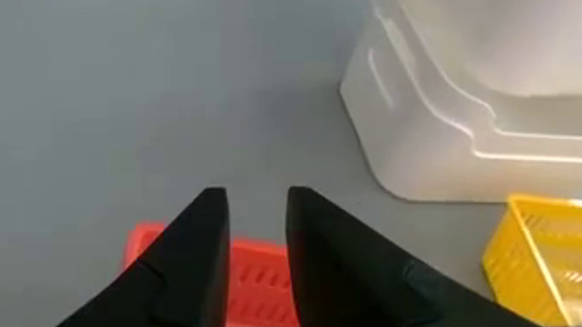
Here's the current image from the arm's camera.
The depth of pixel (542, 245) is 0.405m.
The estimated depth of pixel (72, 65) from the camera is 0.394m.
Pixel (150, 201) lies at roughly 0.344m from the camera.
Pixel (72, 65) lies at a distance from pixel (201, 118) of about 0.103m.
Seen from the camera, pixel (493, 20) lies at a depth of 0.330m.
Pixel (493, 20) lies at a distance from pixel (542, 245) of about 0.161m.
